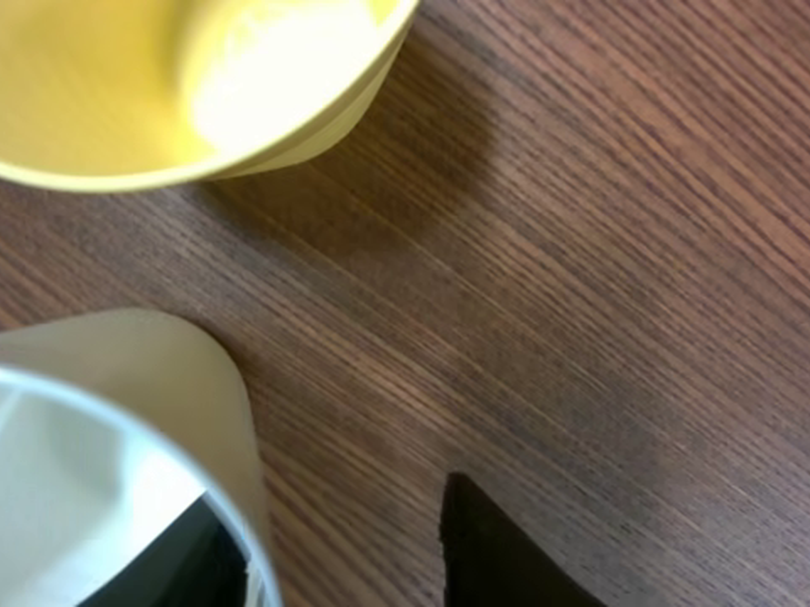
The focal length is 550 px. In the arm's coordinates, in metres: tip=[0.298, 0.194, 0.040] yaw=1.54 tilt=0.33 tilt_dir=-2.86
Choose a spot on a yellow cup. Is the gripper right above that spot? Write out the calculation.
Yellow cup: at (88, 95)
Going straight down, the gripper lands at: (368, 402)
Error right in the picture ≈ -0.051 m
Error up in the picture ≈ 0.070 m
Picture right, in the arm's axes = (cos(yaw), sin(yaw)) = (cos(1.54), sin(1.54)) = (0.031, 1.000)
Picture up, in the arm's axes = (-sin(yaw), cos(yaw)) = (-1.000, 0.031)
Move = error right × picture right + error up × picture up = -0.051 × (0.031, 1.000) + 0.070 × (-1.000, 0.031) = (-0.072, -0.049) m
New position = tip + move = (0.298, 0.194) + (-0.072, -0.049) = (0.226, 0.145) m
Length of the move = √((-0.072)² + (-0.049)²) = 0.087 m
Lined up (within 0.02 m)? 0.087 ≥ 0.02, so no
